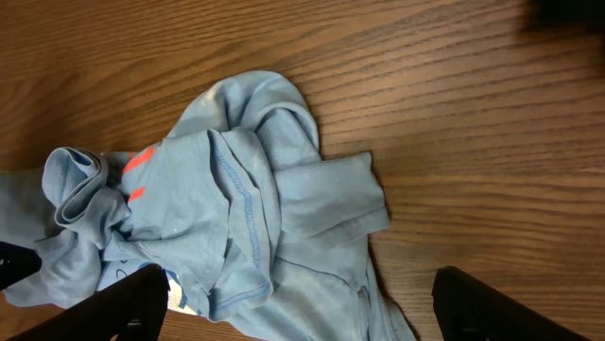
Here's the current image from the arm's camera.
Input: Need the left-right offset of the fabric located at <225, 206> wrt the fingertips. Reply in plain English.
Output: For the fabric located at <225, 206>: 5.8 cm left.
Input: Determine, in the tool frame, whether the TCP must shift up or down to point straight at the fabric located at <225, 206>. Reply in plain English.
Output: Move down.
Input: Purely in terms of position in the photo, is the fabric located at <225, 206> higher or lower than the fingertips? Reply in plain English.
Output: The fabric located at <225, 206> is higher in the photo.
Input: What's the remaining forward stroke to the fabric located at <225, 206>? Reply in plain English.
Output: Roughly 13.2 cm.
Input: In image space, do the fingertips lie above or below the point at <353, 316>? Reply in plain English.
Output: The fingertips appear above the point at <353, 316> in the 2D image.
